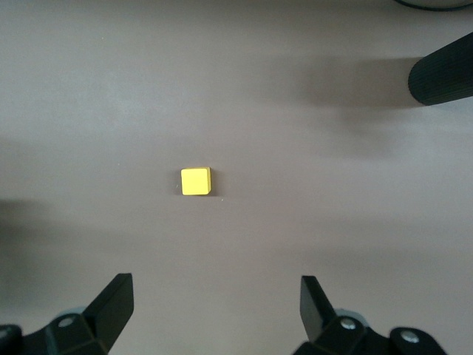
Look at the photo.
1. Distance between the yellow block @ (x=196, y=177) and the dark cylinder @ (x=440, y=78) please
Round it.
About 44 centimetres.
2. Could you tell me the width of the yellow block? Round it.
About 5 centimetres.
